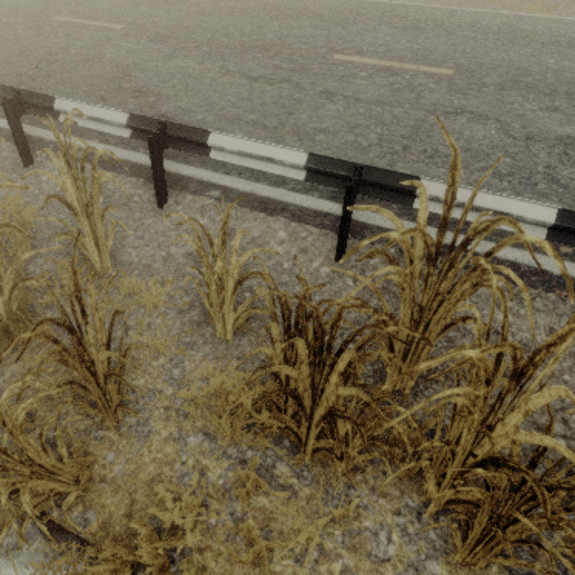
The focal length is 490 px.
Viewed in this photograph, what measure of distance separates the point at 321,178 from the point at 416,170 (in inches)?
59.5

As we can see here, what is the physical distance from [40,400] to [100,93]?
4981 millimetres

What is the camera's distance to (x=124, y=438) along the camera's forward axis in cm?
346

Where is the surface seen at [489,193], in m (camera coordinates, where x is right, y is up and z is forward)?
(1.58, 0.78, 4.19)

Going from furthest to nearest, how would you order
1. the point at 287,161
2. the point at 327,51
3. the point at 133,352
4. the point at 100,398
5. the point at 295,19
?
1. the point at 295,19
2. the point at 327,51
3. the point at 287,161
4. the point at 133,352
5. the point at 100,398

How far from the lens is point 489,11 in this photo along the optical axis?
975 centimetres

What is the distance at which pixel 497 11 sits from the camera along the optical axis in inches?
384

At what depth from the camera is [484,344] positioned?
2477mm

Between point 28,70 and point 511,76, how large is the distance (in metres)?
7.33

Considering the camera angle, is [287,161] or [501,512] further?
[287,161]

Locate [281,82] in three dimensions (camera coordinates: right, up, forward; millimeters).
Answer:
(-117, 3003, 7033)

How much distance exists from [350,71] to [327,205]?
3220 millimetres

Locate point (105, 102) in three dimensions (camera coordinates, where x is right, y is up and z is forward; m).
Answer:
(-2.61, 2.66, 6.57)

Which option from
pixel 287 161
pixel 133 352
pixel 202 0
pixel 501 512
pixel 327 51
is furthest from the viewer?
pixel 202 0

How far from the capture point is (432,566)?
123 inches

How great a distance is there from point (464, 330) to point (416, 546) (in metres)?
1.80

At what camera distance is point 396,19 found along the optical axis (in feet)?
30.1

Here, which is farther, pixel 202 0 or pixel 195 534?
pixel 202 0

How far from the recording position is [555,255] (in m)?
2.38

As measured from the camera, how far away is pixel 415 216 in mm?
5121

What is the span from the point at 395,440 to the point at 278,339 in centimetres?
124

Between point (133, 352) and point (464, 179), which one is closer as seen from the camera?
point (133, 352)

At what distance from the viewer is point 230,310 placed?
12.6 ft
